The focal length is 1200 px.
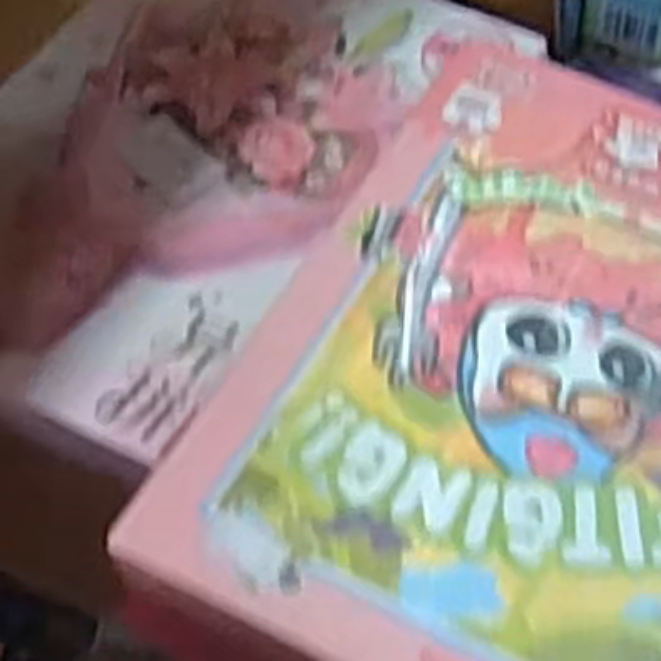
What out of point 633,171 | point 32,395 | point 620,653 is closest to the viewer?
point 620,653

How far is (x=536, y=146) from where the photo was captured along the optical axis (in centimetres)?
37.7

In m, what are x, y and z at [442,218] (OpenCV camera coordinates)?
(0.034, -0.034, 0.363)

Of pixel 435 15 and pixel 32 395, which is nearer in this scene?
pixel 32 395

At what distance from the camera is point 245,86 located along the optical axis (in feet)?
1.65

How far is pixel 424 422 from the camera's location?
1.073ft

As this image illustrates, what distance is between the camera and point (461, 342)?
0.34 m

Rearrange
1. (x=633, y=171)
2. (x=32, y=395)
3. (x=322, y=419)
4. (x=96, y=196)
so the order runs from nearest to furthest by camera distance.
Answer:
(x=322, y=419) < (x=633, y=171) < (x=32, y=395) < (x=96, y=196)

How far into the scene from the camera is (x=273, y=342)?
346mm

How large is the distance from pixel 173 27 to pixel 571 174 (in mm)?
222

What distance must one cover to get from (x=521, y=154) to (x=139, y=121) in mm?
183

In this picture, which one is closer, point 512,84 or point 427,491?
point 427,491

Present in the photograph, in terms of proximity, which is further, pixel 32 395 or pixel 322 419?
pixel 32 395

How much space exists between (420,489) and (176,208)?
0.20m

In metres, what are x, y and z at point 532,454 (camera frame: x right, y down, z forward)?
(0.054, 0.033, 0.319)

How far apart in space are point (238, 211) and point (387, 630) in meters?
0.21

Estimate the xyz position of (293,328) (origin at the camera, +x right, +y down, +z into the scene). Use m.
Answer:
(-0.010, 0.000, 0.348)

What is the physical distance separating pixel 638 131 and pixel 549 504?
0.13 meters

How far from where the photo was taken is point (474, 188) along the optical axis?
0.37m

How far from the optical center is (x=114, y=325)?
43.9cm

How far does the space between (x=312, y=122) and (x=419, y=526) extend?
224 millimetres

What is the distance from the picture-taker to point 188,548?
1.024 feet

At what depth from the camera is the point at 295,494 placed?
1.047 ft
